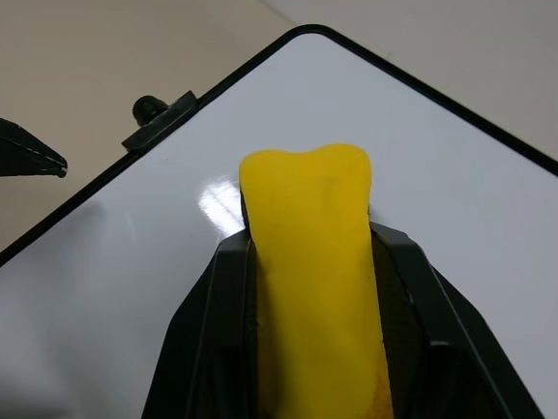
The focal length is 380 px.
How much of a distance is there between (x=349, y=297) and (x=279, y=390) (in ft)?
0.085

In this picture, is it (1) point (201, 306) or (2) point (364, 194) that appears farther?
(2) point (364, 194)

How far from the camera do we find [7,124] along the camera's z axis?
12.3 centimetres

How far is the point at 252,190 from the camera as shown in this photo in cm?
10.0

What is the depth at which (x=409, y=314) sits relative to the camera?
0.068 meters

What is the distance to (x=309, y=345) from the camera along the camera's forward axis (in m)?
0.085

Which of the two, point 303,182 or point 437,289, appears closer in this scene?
point 437,289

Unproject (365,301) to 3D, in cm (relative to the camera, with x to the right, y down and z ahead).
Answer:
(2.0, 2.1, 8.8)

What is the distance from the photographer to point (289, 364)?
8.5 cm

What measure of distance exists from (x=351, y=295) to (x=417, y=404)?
0.026 m

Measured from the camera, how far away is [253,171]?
0.339 feet

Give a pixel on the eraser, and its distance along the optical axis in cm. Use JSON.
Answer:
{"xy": [308, 216], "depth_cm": 9.6}

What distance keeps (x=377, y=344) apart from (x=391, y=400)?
11 mm

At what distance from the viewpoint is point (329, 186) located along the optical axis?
0.330 feet

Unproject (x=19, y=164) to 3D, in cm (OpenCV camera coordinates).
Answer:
(-8.4, -1.4, 12.1)

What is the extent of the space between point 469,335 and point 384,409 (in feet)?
0.100

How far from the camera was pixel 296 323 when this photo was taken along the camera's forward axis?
3.44 inches

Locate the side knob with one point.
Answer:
(146, 106)
